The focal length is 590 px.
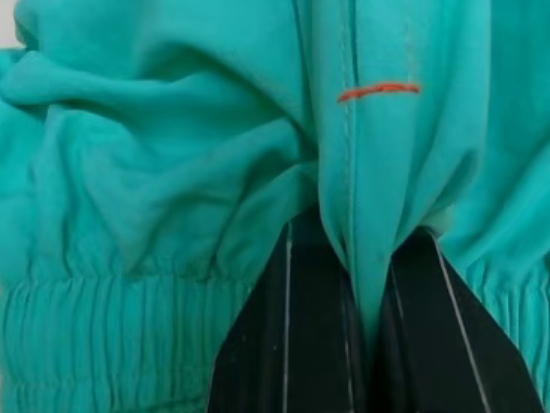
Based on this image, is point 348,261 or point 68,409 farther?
point 68,409

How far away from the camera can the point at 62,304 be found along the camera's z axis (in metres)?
0.11

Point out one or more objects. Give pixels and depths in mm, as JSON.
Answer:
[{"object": "shorts", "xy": [387, 69], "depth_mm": 68}]

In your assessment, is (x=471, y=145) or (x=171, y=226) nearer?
(x=471, y=145)

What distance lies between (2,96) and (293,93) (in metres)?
0.07

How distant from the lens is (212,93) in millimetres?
112

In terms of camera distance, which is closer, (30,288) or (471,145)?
(471,145)

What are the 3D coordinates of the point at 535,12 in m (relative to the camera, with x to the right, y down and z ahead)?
(0.054, -0.040, 0.114)

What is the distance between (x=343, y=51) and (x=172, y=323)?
58 mm

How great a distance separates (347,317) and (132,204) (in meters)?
0.06

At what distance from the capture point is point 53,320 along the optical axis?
10.9 centimetres

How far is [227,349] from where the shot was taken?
0.215 feet

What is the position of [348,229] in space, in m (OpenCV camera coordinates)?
(0.009, 0.003, 0.068)

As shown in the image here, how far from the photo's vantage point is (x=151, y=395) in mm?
104

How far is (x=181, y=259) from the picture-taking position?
10.7 cm

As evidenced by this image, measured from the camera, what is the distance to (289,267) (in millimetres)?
68

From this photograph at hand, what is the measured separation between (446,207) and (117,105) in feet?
0.24

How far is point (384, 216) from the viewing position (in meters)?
0.07
